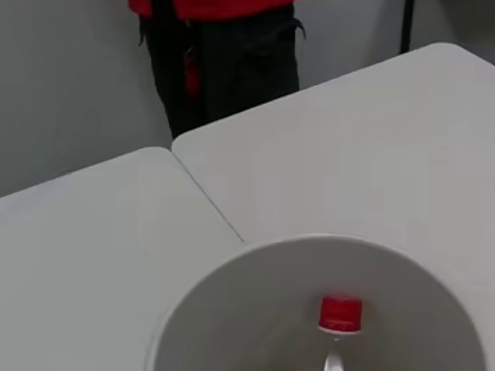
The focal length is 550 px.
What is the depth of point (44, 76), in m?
1.52
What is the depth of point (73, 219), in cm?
74.6
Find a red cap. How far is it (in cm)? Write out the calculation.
Location: (334, 312)
Edge pixels: (320, 315), (361, 315)
Span in the image = 361 − 320 = 41 px
Physical span ≈ 3.0 cm
Depth = focal length × physical span / span in the image = 550 × 3.0 / 41 = 40.2 cm
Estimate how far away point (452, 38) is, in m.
2.23
